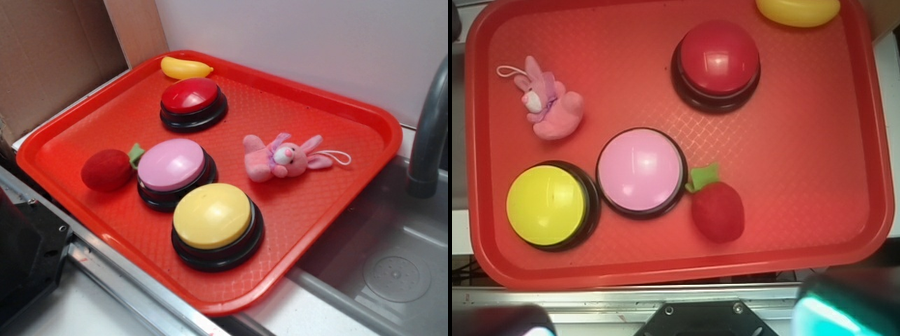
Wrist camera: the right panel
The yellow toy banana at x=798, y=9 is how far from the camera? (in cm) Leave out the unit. 31.2
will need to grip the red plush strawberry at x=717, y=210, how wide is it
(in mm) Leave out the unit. 45
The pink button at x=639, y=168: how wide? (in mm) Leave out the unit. 81
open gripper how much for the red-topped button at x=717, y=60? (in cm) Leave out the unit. 7.9
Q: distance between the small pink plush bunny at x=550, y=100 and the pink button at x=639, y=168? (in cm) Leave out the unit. 10.5
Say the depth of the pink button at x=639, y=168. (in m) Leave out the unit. 0.280
